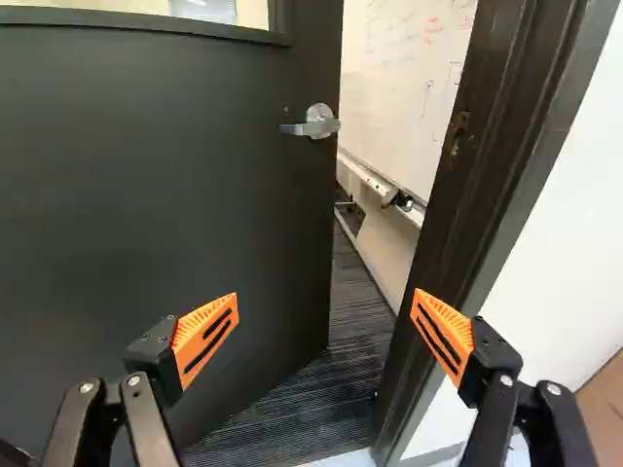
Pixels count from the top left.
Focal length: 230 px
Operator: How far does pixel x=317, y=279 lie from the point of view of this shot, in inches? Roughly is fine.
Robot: 34
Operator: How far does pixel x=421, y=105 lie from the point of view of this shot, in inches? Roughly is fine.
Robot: 34
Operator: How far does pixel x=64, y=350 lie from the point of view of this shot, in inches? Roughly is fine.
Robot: 17
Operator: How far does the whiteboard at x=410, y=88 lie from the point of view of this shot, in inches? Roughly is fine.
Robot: 36
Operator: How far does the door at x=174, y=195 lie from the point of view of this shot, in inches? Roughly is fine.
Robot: 18
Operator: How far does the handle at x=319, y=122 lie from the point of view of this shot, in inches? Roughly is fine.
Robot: 21
